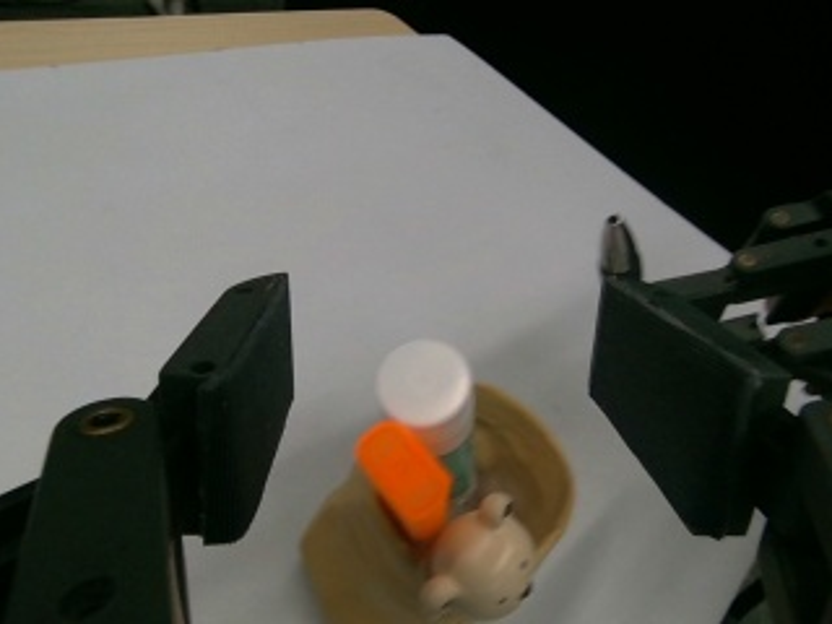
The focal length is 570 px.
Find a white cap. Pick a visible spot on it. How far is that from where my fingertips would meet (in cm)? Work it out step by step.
Where the fingertips would meet: at (453, 349), depth ≈ 11.4 cm
White cap: at (422, 383), depth ≈ 14.8 cm
Ahead = object depth - fingertip depth = 14.8 - 11.4 = 3.4 cm
Right of the fingertips ≈ -0.5 cm
Down from the fingertips ≈ 1.1 cm
Distance = √(ahead² + right² + down²) = √(3.4² + (-0.5)² + 1.1²) = 3.6 cm
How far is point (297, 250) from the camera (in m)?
0.335
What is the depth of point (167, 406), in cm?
7.6
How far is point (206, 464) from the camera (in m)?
0.075
